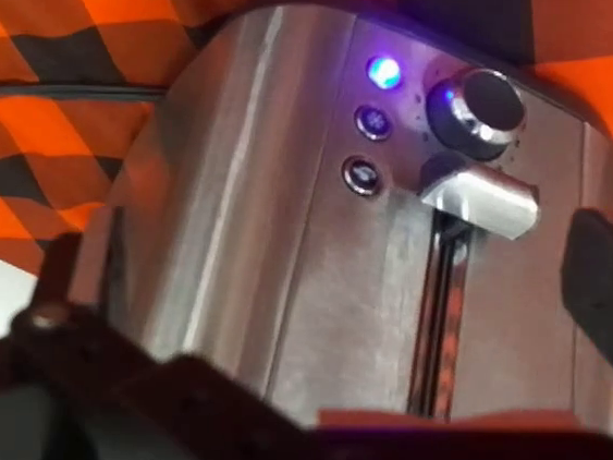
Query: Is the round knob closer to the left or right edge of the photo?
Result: right
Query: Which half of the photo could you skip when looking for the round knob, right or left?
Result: left
